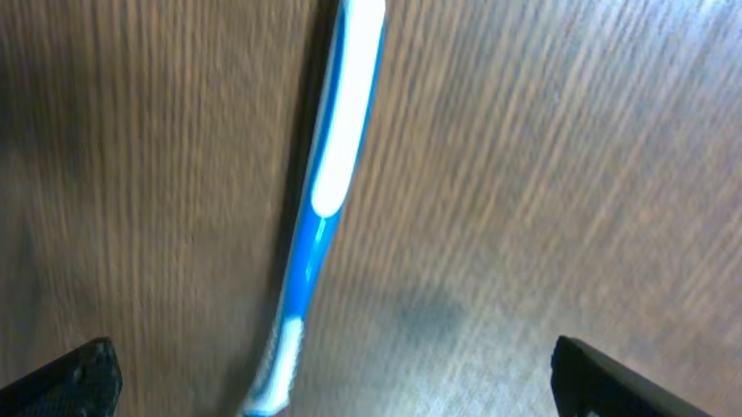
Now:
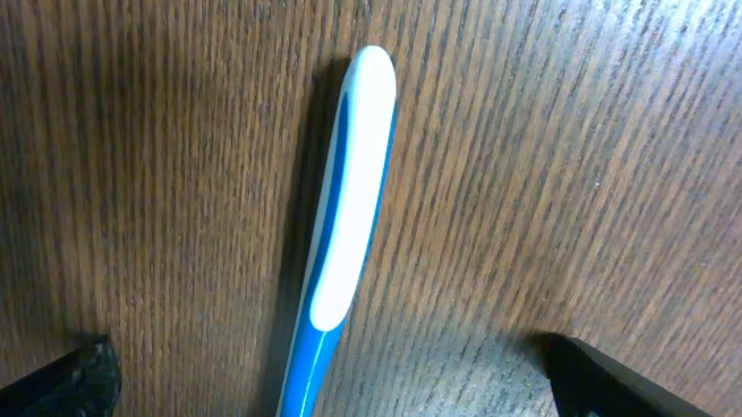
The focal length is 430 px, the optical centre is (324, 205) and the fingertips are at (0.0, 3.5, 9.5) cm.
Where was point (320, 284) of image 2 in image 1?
[321, 168]
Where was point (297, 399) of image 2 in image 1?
[298, 280]
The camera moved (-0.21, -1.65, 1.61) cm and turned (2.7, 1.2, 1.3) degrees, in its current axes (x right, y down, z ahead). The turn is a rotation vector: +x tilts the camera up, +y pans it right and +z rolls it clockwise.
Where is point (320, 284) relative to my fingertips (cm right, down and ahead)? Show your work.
In image 1: (321, 168)
Lens distortion: small
Without the rotation = (321, 168) rotated by (-2.7, -1.2, -1.3) degrees = (311, 189)
Parallax in y = 189 − 284 = -95 px
Pixels from centre = 189 − 205 = -16 px
Depth = (focal length × move down − pixels from centre × move ahead) ÷ parallax = (430 × (-1.65) − (-16) × 1.61) ÷ (-95) = (-709.5 − (-25.76)) ÷ (-95) = -683.74 ÷ (-95) = 7.2 cm
Right of the camera = (x − centre x) × depth ÷ focal length = (320 − 324) × 7.2 ÷ 430 = -0.1 cm
Down from the camera = (y − centre y) × depth ÷ focal length = (284 − 205) × 7.2 ÷ 430 = 1.3 cm
Offset = (right, down, depth) − fingertips = (-0.1, 1.3, 7.2) − (0.0, 3.5, 9.5) = (-0.1, -2.2, -2.3) cm
Between the fingers? no
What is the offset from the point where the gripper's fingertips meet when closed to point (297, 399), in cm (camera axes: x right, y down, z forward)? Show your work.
In image 1: (298, 280)
Lens distortion: small
Without the rotation = (298, 280) rotated by (-2.7, -1.2, -1.3) degrees = (291, 302)
Parallax in y = 302 − 399 = -97 px
Pixels from centre = 302 − 205 = 97 px
Depth = (focal length × move down − pixels from centre × move ahead) ÷ parallax = (430 × (-1.65) − 97 × 1.61) ÷ (-97) = (-709.5 − 156.17) ÷ (-97) = -865.67 ÷ (-97) = 8.9 cm
Right of the camera = (x − centre x) × depth ÷ focal length = (297 − 324) × 8.9 ÷ 430 = -0.6 cm
Down from the camera = (y − centre y) × depth ÷ focal length = (399 − 205) × 8.9 ÷ 430 = 4.0 cm
Offset = (right, down, depth) − fingertips = (-0.6, 4.0, 8.9) − (0.0, 3.5, 9.5) = (-0.6, 0.5, -0.6) cm
Between the fingers? yes
